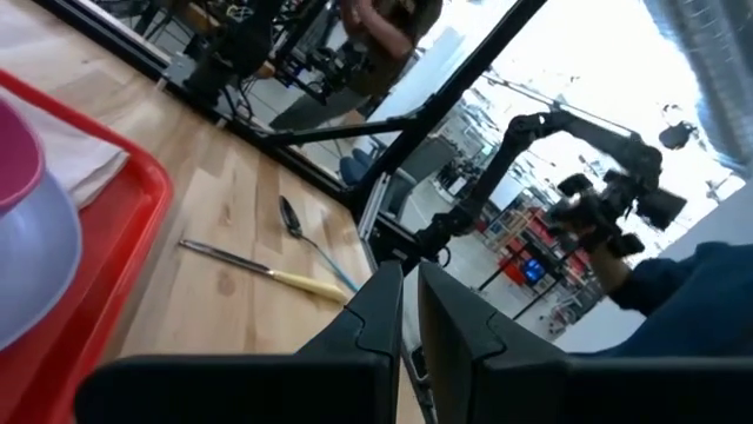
Question: how much further forward from fingertips to the napkin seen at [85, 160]
Round it. Say it as you would aloud.
Answer: twenty-four centimetres

Question: how much to move the arm left or right and up or down so it lines up with the tray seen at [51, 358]
Round it. Say it as you would aloud.
Answer: left: twenty centimetres and down: nine centimetres

Question: Need to align with the bowl seen at [21, 157]: what's my horizontal and vertical correction? Round it. Say it as you would aloud.
Answer: left: twenty-one centimetres and up: one centimetre

Question: From the wrist camera, does the napkin show up left or right of the gripper?
Answer: left

